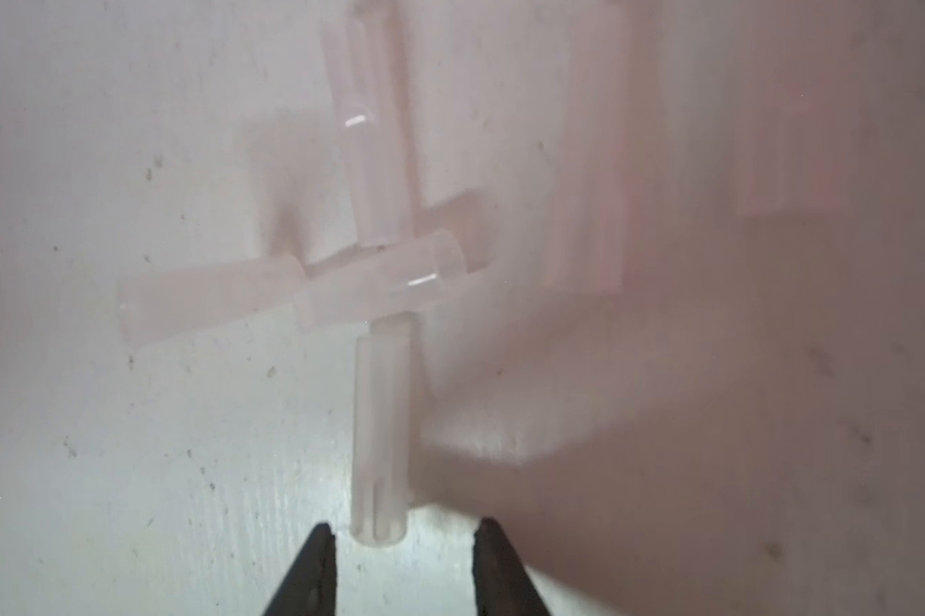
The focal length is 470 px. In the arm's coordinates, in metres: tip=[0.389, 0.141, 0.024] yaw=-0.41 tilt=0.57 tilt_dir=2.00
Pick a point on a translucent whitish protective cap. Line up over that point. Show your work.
Translucent whitish protective cap: pixel (195, 299)
Going straight down, the gripper lands at: (439, 509)
Offset right in the picture ≈ -0.073 m
Offset up in the picture ≈ 0.041 m
Picture right, in the arm's axes = (cos(yaw), sin(yaw)) = (cos(-0.41), sin(-0.41)) = (0.917, -0.399)
Picture up, in the arm's axes = (-sin(yaw), cos(yaw)) = (0.399, 0.917)
Move = offset right × picture right + offset up × picture up = -0.073 × (0.917, -0.399) + 0.041 × (0.399, 0.917) = (-0.051, 0.067) m
Target = tip + move = (0.389, 0.141) + (-0.051, 0.067) = (0.338, 0.208) m
Distance to move = √((-0.051)² + 0.067²) = 0.084 m
Already lined up (within 0.02 m)? 0.084 ≥ 0.02, so no
